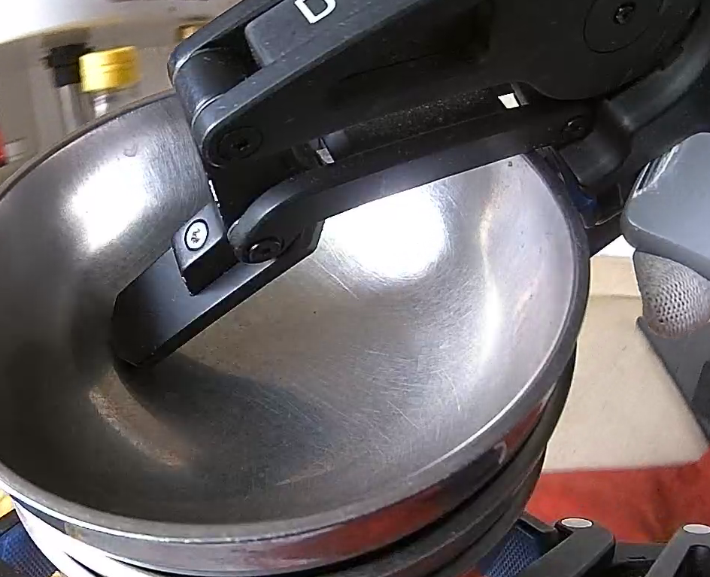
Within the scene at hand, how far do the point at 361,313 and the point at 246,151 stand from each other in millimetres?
67

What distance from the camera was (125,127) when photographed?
134 millimetres

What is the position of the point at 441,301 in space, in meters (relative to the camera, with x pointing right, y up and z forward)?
(0.021, -0.003, 0.133)

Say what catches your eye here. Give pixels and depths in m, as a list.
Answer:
- bowls (260,373): 0.134 m

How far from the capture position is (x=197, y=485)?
0.11 m

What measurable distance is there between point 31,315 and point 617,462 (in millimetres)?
364

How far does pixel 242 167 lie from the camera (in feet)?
0.29

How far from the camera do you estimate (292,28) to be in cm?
7.8

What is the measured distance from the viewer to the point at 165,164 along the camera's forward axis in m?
0.14

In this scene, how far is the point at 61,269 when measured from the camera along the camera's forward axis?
127 mm

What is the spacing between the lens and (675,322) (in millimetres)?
118

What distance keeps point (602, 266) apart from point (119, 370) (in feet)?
1.80

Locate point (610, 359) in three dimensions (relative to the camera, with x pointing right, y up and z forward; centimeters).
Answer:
(22.9, -5.6, 46.5)

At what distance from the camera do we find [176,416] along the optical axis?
0.411ft

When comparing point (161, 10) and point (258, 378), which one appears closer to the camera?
point (258, 378)

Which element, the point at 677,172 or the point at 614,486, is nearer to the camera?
the point at 677,172

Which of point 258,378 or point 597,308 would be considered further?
point 597,308
